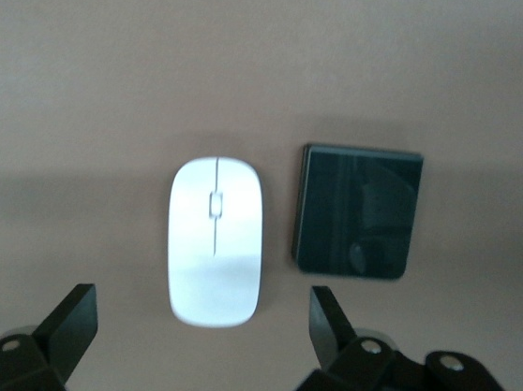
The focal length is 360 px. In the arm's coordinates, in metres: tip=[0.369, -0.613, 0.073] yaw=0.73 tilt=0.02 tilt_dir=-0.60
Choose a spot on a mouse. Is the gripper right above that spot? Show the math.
Mouse: pixel (216, 203)
Where the gripper would land: (208, 262)
Error right in the picture ≈ 0.005 m
Error up in the picture ≈ 0.036 m
Picture right, in the arm's axes = (cos(yaw), sin(yaw)) = (cos(0.73), sin(0.73)) = (0.745, 0.667)
Picture up, in the arm's axes = (-sin(yaw), cos(yaw)) = (-0.667, 0.745)
Move = error right × picture right + error up × picture up = 0.005 × (0.745, 0.667) + 0.036 × (-0.667, 0.745) = (-0.020, 0.030) m
Target = tip + move = (0.369, -0.613) + (-0.020, 0.030) = (0.349, -0.583) m
Length of the move = √((-0.020)² + 0.030²) = 0.036 m
Lined up (within 0.02 m)? 0.036 ≥ 0.02, so no
